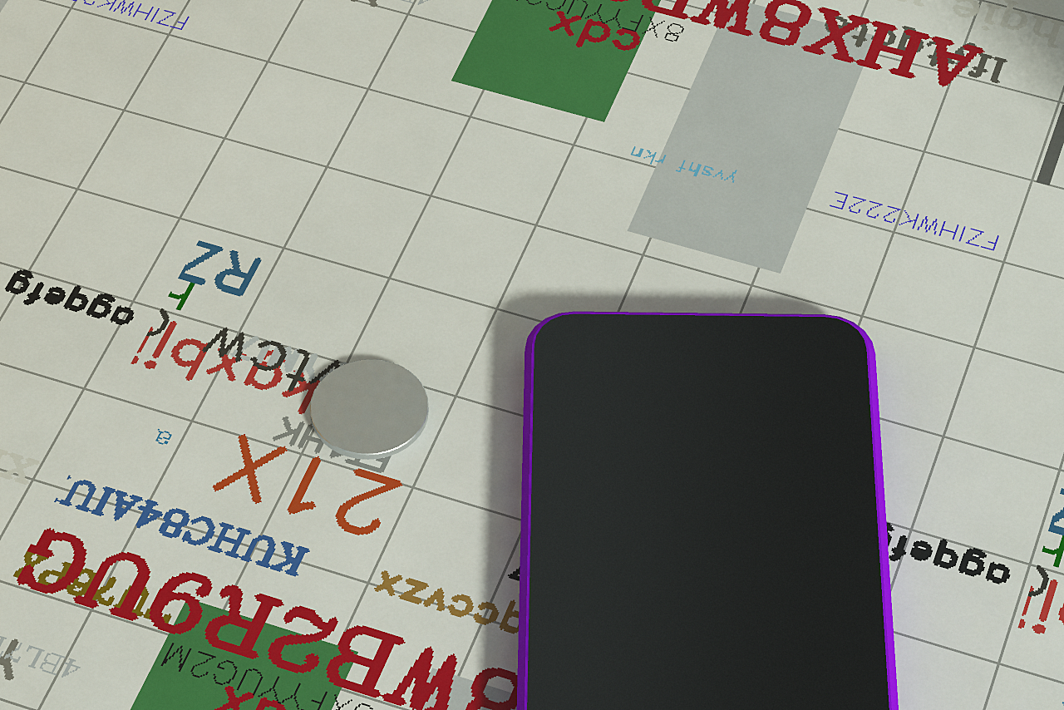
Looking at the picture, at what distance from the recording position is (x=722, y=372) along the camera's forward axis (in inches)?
24.73

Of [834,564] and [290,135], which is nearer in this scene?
[834,564]

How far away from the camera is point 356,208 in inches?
26.21

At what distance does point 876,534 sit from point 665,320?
0.067 meters

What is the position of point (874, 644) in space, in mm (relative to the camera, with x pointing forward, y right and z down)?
(589, 66, 56)

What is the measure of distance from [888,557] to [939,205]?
0.323 feet

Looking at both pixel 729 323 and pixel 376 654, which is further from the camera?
pixel 729 323

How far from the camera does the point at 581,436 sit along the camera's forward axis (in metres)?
0.618

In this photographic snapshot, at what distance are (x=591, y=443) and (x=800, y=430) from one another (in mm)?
43

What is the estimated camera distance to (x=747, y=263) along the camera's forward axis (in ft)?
2.154

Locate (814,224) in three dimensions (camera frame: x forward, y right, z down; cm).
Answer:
(66.3, 6.1, -2.8)

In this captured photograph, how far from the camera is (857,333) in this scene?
63.4 centimetres

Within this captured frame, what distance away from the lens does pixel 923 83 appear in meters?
0.688

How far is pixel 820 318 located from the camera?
0.637 metres

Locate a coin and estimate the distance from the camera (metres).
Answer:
(369, 409), 0.630 metres

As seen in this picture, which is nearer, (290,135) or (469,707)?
(469,707)

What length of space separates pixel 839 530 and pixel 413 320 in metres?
0.105

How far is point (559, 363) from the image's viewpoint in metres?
0.630
